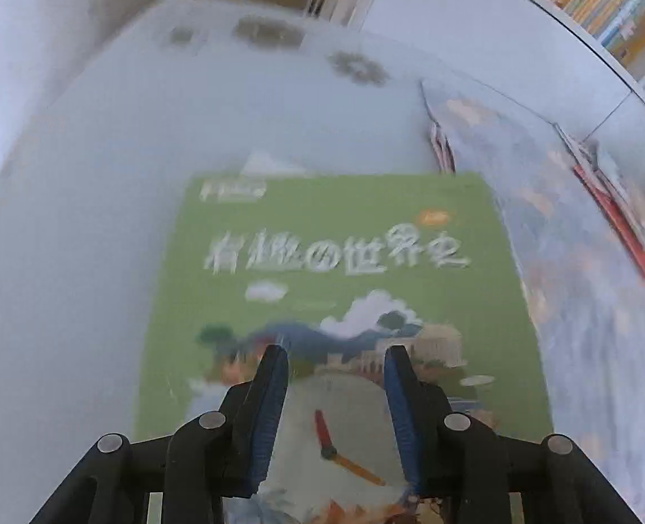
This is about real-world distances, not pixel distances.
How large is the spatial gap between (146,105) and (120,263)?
13.9cm

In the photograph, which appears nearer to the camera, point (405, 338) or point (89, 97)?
point (405, 338)

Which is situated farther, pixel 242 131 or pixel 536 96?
pixel 536 96

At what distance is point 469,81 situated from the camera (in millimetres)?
432

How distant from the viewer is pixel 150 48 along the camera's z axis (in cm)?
26.6

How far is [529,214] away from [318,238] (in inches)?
9.84

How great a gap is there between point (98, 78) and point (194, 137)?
0.434 feet

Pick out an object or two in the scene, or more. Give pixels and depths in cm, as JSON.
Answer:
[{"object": "thin green picture book", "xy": [338, 251], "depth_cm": 14.4}, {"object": "blue patterned mat", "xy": [592, 297], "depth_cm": 27.2}, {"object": "white tabletop", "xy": [55, 240], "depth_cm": 16.2}]

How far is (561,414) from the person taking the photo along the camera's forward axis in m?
0.194

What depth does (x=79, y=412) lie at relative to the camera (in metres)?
0.128

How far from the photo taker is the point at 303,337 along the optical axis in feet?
0.414

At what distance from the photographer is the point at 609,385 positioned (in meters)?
0.226

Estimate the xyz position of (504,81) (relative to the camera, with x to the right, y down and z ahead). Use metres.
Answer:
(0.282, -0.286, 0.438)

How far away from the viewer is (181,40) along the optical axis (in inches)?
11.22

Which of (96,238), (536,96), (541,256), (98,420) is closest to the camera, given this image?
(98,420)

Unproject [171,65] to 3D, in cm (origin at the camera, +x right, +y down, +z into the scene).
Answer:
(-14.0, -18.0, 26.0)

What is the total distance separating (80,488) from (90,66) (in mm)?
342

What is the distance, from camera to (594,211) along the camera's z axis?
1.214 feet
